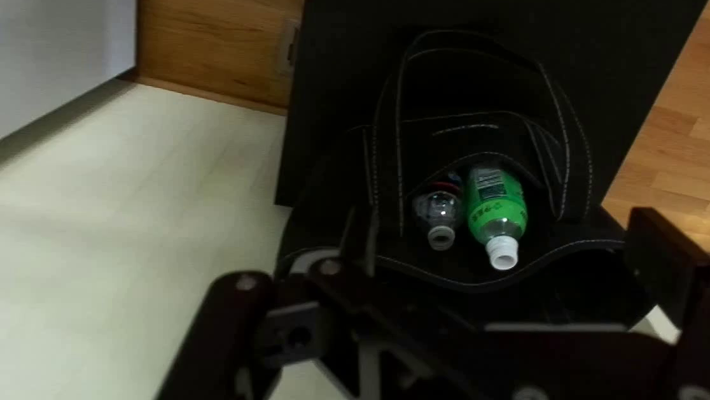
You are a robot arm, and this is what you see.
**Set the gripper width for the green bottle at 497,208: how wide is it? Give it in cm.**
6.4 cm

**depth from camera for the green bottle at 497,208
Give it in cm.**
48.6 cm

